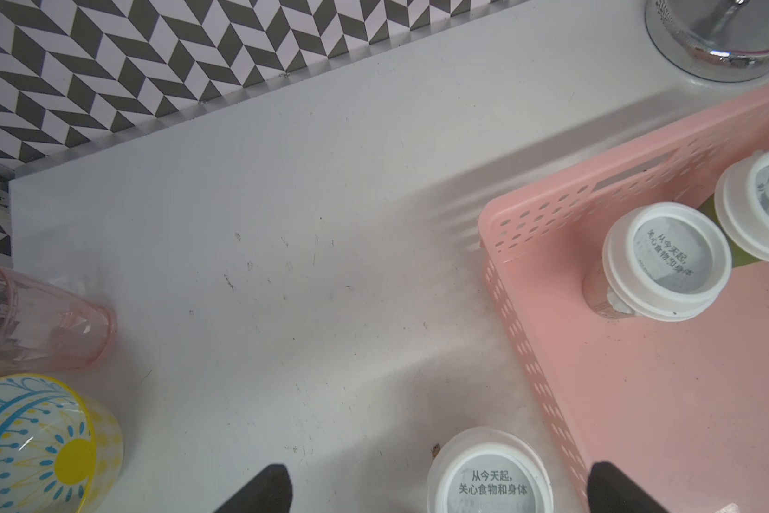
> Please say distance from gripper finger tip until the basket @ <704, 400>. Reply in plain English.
The basket @ <704, 400> lies roughly 11 inches from the fingertips.
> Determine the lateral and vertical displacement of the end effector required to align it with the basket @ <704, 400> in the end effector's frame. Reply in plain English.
Aligning the claw with the basket @ <704, 400> in the gripper's frame takes 9 inches right and 4 inches down.
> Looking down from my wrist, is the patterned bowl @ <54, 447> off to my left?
yes
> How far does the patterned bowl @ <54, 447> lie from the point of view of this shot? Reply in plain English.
The patterned bowl @ <54, 447> has a depth from the camera of 10 inches.
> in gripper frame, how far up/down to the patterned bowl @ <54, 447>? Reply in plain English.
The up/down offset of the patterned bowl @ <54, 447> from the tool axis, in the gripper's own frame, is 5 inches down.
